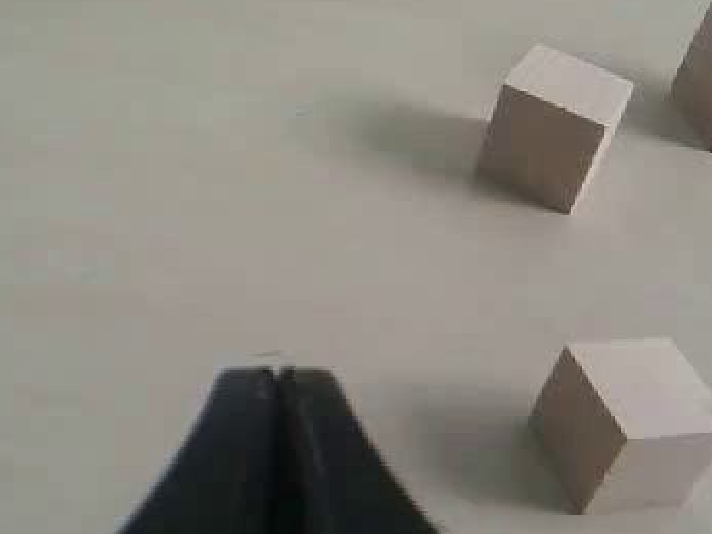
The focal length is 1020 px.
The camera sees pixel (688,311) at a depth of 43.3 centimetres.
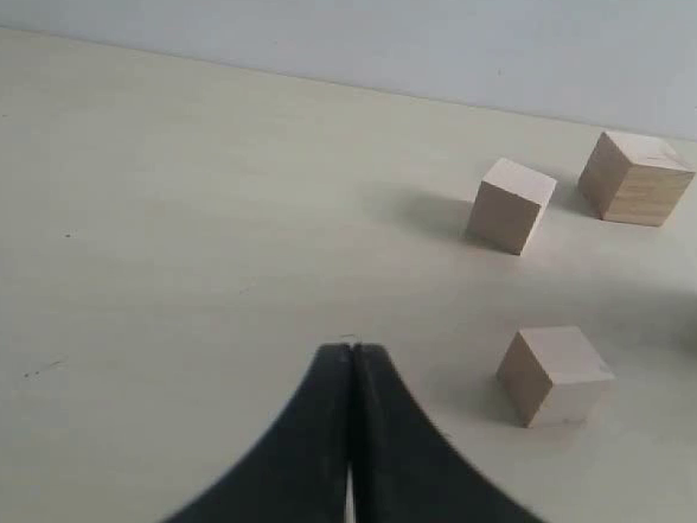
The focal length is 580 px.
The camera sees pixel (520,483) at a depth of 30.4 centimetres.
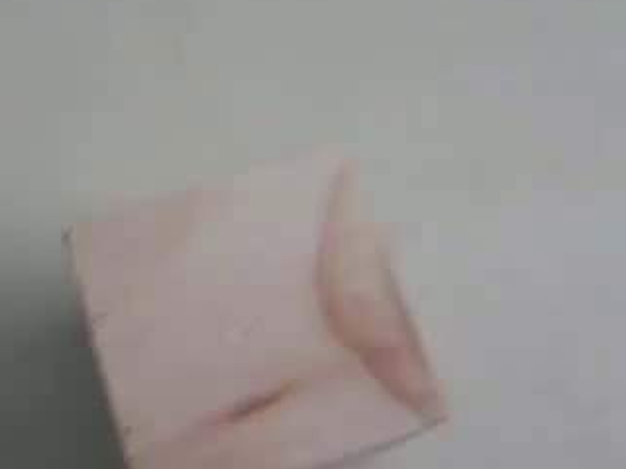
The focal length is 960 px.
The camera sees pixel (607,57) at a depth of 28.7 centimetres.
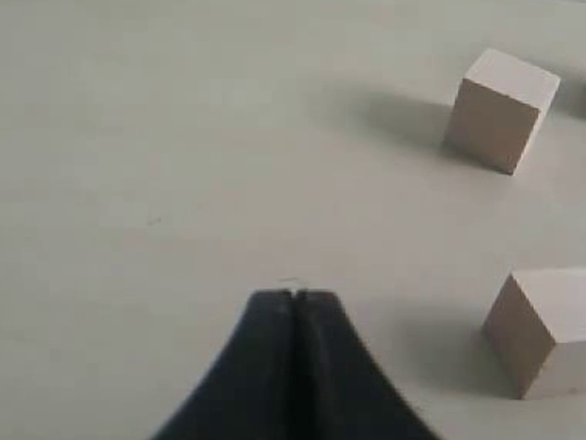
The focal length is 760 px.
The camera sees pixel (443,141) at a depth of 47.2 centimetres.
